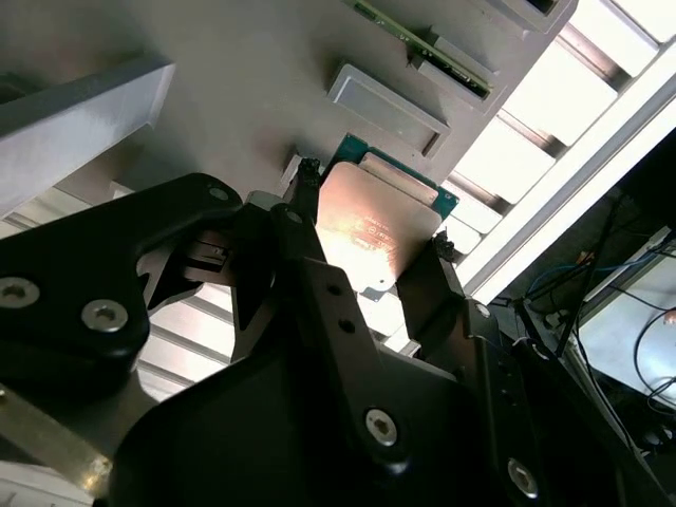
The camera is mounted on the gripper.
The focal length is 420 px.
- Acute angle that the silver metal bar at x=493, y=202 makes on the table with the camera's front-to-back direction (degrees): 63
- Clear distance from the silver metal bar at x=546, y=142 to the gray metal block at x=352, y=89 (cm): 3.0
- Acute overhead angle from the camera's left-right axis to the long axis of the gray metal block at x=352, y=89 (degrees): 30
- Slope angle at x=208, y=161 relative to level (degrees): 0
